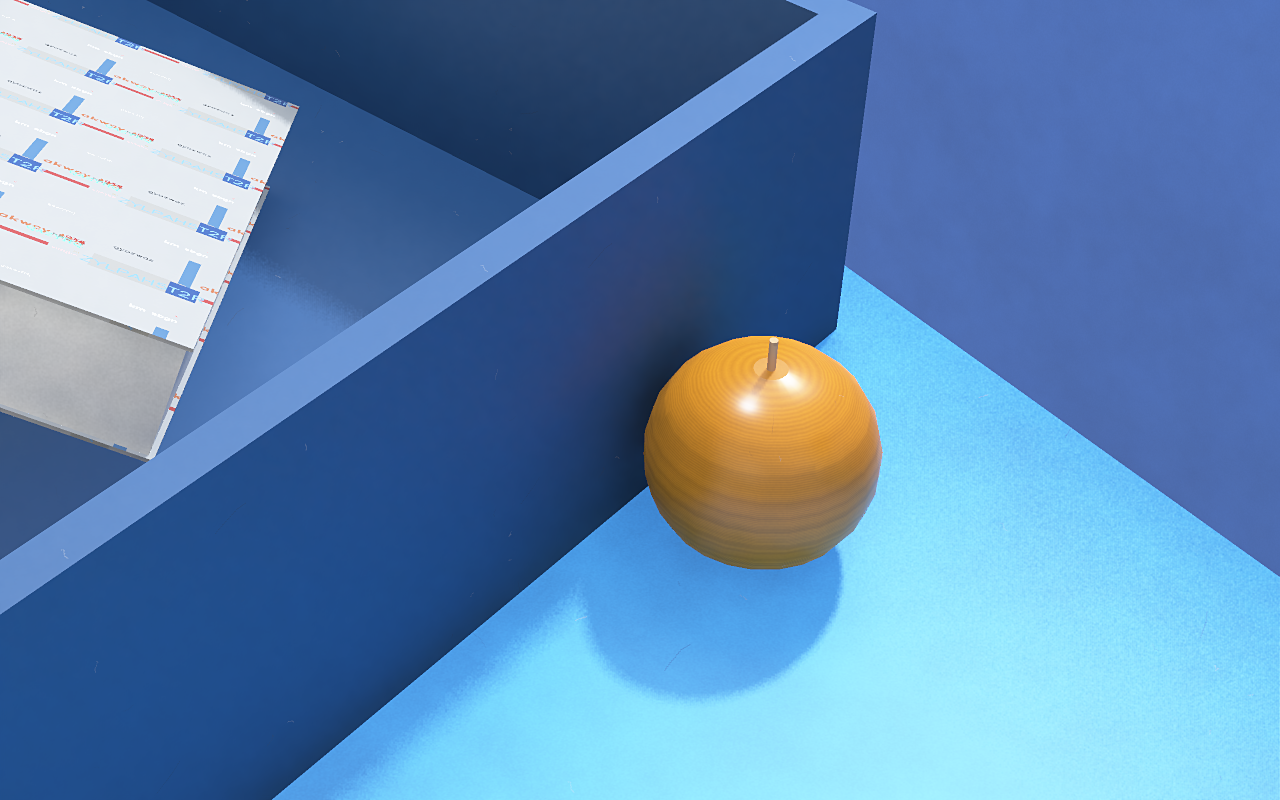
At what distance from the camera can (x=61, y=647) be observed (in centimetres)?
45.1

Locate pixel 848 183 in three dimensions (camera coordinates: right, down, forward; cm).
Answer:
(6.5, -6.8, 66.2)

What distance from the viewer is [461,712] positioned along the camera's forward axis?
1.876ft

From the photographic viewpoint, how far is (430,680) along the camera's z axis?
58.0cm

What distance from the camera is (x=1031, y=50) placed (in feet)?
3.695

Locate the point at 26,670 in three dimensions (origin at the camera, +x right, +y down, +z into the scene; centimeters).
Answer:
(-12.9, 5.7, 44.5)

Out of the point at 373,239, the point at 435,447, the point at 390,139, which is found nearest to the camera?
the point at 435,447

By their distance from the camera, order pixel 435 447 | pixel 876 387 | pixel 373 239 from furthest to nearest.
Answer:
pixel 373 239 → pixel 876 387 → pixel 435 447

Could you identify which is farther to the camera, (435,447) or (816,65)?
(816,65)

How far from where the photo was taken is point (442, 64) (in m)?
0.745

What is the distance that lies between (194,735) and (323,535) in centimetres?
5.6

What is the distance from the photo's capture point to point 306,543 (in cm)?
50.8

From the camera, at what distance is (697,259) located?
0.604m

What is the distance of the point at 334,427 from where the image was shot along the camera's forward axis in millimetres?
496

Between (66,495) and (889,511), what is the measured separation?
24.5 centimetres

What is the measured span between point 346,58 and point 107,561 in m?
0.365

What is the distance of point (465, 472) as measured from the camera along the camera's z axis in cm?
55.3

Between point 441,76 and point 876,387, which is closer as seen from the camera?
point 876,387

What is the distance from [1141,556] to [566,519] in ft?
0.562

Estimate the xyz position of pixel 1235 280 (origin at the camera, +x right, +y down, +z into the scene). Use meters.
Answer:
(0.303, -0.061, 1.076)

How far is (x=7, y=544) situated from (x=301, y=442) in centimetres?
16.3

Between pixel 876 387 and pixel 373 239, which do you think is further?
pixel 373 239

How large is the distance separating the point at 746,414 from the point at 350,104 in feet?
0.908
